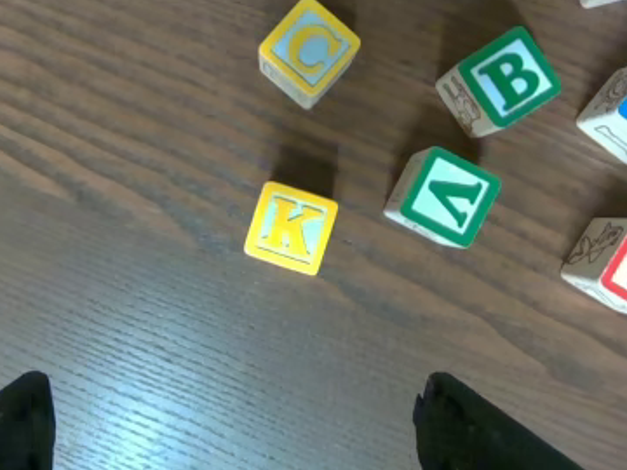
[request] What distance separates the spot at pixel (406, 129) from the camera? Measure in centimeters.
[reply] It's about 25.4cm away.
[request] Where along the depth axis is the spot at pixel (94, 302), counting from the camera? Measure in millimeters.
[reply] I'd say 245mm.
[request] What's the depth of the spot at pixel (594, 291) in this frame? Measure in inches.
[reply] The camera is 9.7in from the spot at pixel (594, 291).
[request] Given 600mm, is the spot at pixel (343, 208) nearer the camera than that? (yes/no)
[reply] yes
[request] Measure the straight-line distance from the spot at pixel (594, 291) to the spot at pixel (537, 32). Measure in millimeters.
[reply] Just about 112mm.
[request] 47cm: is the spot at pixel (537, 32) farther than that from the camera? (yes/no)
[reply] no
